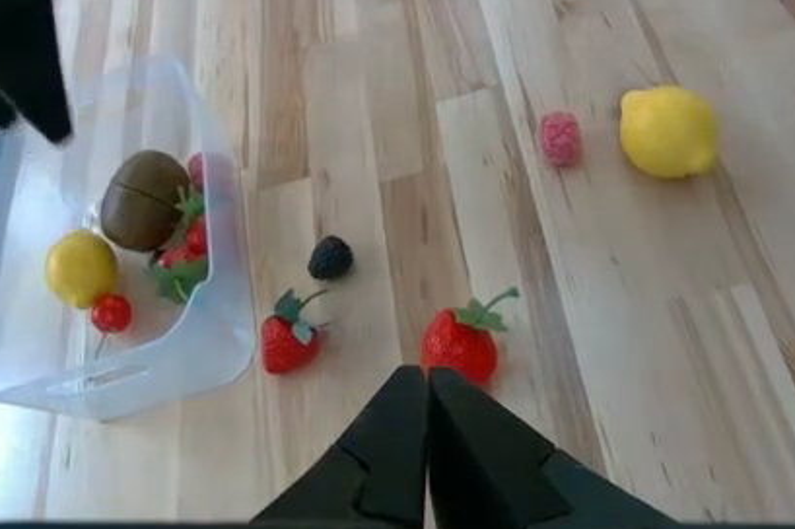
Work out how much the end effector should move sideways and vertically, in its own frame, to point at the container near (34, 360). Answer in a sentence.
It's 23.2 cm left and 12.4 cm down in the gripper's frame.
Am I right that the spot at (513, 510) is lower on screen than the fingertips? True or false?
True.
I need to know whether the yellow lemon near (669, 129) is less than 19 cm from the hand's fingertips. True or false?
False
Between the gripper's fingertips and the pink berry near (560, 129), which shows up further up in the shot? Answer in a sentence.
The pink berry near (560, 129) is further up in the shot.
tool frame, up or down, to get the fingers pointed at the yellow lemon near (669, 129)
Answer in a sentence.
The gripper should go up.
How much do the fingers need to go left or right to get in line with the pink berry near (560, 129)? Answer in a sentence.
It's 8.8 cm right.
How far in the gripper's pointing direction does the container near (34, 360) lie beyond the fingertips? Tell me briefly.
Something like 26.5 cm.
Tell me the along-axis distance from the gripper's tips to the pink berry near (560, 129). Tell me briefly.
25.5 cm along the approach axis.
